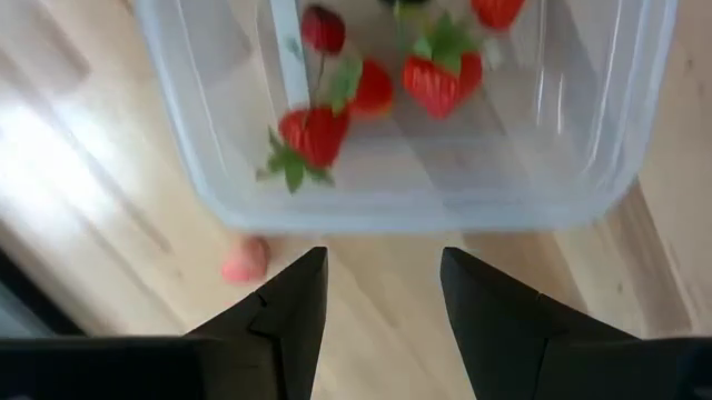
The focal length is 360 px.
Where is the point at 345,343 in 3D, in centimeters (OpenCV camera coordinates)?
(-1.0, 10.3, 26.3)

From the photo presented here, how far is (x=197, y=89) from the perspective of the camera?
0.202 meters

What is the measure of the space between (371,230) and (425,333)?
0.280ft

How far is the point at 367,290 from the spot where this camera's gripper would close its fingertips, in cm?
13.4

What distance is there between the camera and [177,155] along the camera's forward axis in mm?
224

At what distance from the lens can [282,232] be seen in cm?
23.2

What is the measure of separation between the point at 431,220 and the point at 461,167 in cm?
3.6

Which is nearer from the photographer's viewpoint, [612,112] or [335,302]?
[612,112]

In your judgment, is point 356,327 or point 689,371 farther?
point 356,327

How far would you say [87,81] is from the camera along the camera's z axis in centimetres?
21.4

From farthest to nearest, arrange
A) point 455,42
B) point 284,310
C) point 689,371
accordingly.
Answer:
point 455,42 → point 284,310 → point 689,371

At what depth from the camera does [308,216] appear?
22.3cm

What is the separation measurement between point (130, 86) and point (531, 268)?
256 millimetres

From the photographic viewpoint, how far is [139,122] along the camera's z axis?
0.219 m

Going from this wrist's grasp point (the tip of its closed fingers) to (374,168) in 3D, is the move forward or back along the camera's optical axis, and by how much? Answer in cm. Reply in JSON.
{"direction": "forward", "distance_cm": 9.1}

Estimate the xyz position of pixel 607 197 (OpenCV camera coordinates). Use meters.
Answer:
(0.126, -0.003, 0.180)

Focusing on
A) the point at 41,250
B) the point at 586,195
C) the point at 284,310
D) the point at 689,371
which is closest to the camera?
the point at 689,371

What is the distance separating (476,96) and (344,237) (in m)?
0.110

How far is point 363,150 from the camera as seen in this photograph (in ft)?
0.647

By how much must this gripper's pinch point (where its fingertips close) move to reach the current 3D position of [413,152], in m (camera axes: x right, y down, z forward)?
(0.019, -0.046, 0.082)

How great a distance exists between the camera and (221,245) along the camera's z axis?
0.810 ft

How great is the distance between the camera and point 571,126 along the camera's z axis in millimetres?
169

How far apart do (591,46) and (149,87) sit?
228 mm

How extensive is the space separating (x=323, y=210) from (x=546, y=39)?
0.470ft

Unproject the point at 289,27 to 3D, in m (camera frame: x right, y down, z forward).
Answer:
(-0.033, -0.086, 0.174)

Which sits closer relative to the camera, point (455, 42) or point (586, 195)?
point (455, 42)

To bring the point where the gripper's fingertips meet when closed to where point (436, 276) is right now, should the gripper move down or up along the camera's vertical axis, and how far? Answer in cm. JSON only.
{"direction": "down", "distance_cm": 2.5}
